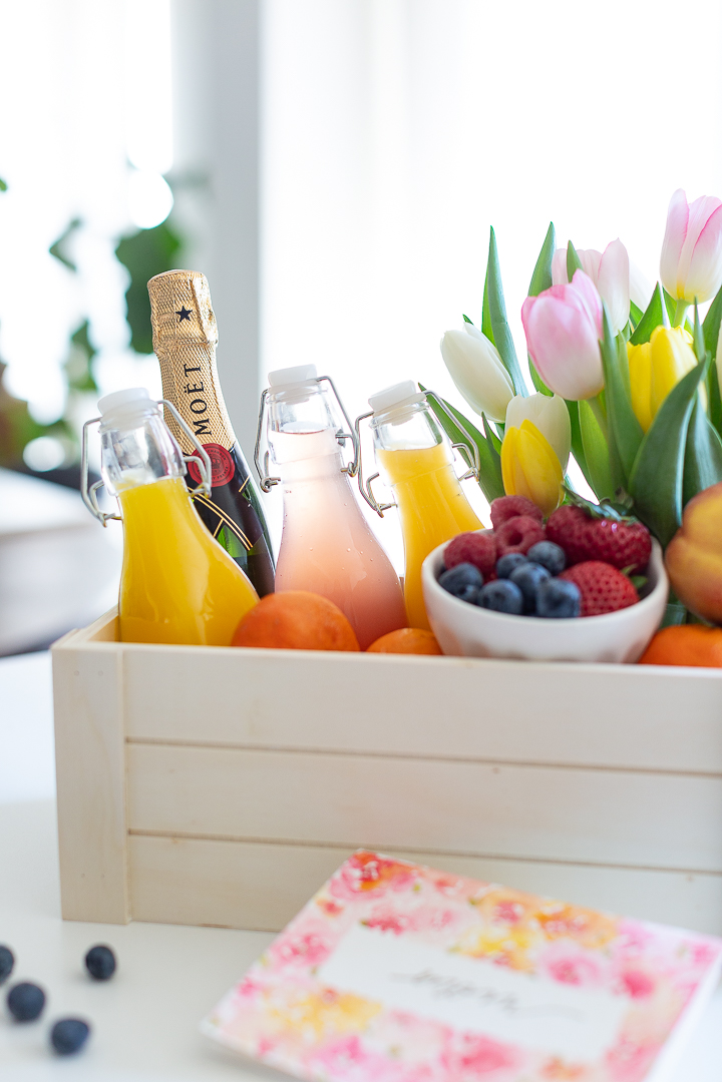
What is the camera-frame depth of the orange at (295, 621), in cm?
49.4
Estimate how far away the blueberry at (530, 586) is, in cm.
43.4
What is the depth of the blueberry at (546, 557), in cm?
45.7
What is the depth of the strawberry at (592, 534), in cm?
47.0
